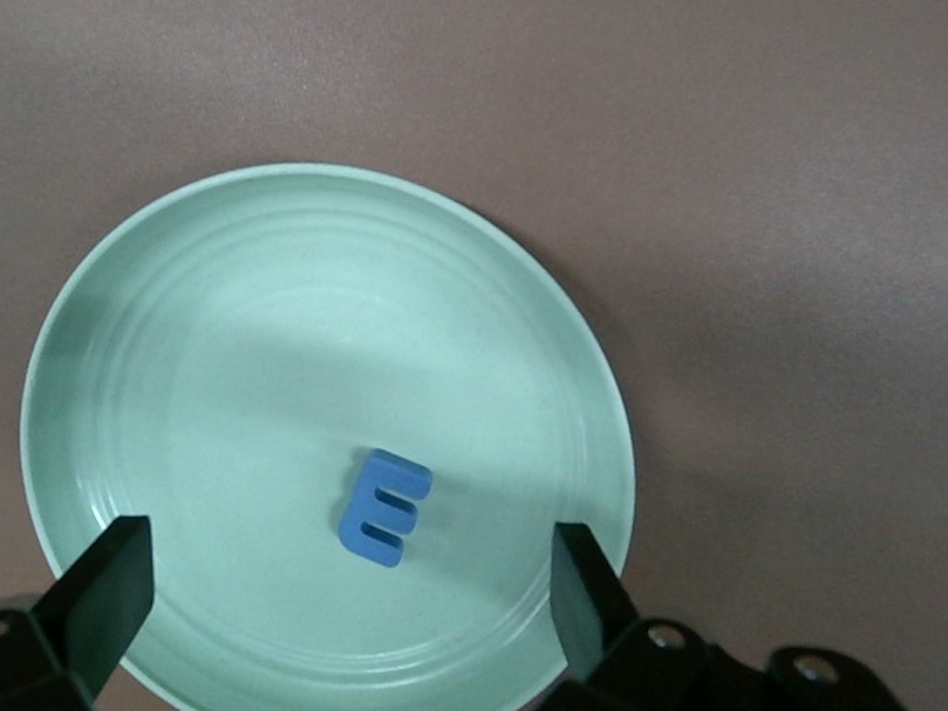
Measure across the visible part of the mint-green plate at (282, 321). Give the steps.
Actual span ≈ 19.6 cm
Edges: (21, 437), (628, 437)
Apparent span = 628 - 21 = 607 px
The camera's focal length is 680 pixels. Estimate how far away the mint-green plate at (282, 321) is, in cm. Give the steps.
Distance from the camera = focal length * actual span / apparent span = 680 * 19.6 / 607 = 22.0 cm
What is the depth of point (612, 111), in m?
0.210
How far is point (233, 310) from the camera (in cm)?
23.4
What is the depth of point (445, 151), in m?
0.219
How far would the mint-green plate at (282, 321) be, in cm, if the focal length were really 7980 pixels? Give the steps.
Distance from the camera = focal length * actual span / apparent span = 7980 * 19.6 / 607 = 257.7 cm
